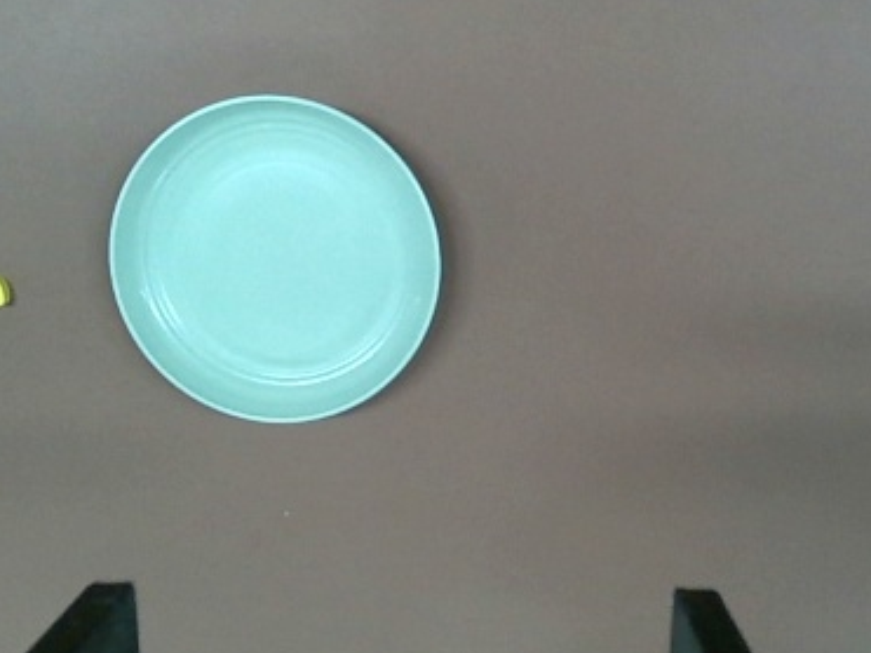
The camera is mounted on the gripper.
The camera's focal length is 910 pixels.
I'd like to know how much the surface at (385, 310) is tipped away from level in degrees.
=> 21
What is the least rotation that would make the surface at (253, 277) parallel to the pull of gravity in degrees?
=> 89
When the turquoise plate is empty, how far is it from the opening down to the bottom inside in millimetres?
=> 20
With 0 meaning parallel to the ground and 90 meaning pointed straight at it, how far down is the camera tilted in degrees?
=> 76
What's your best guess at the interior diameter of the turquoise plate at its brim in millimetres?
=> 188
